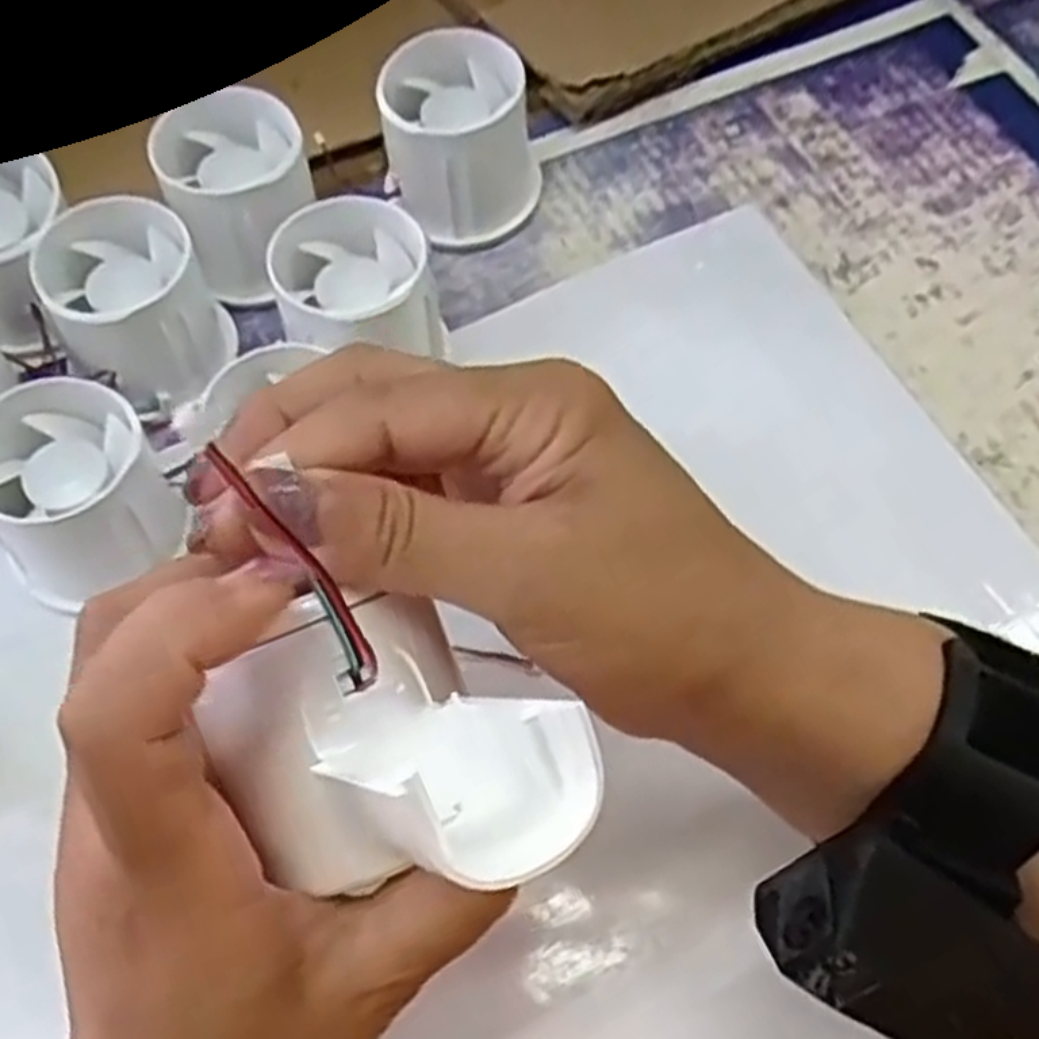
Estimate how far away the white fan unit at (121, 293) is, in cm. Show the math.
Edge pixels: (80, 204), (182, 405)
True span ≈ 7.5 cm
Span in the image = √((182 - 80)² + (405 - 204)²) = 225 px
Focal length ≈ 1080 px
Depth = focal length · true span / span in the image = 1080 · 7.5 / 225 = 36.0 cm
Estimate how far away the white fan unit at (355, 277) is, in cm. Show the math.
Edge pixels: (268, 275), (433, 275)
True span ≈ 5.5 cm
Span in the image = 433 - 268 = 165 px
Depth = focal length · true span / span in the image = 1080 · 5.5 / 165 = 36.0 cm
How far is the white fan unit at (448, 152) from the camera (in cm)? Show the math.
Edge pixels: (458, 28), (458, 249)
True span ≈ 7.9 cm
Span in the image = 249 - 28 = 221 px
Depth = focal length · true span / span in the image = 1080 · 7.9 / 221 = 38.6 cm
